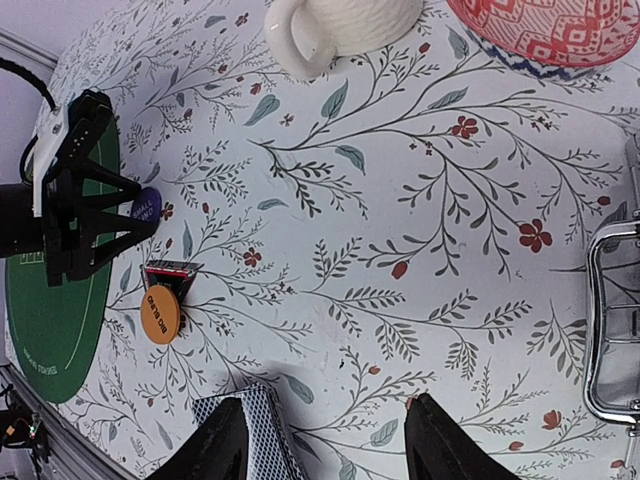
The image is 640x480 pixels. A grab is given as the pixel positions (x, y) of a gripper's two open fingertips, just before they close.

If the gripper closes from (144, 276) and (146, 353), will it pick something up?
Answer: No

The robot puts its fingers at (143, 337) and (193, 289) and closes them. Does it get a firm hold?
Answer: Yes

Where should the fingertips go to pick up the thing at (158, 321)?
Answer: [[163, 273], [168, 355]]

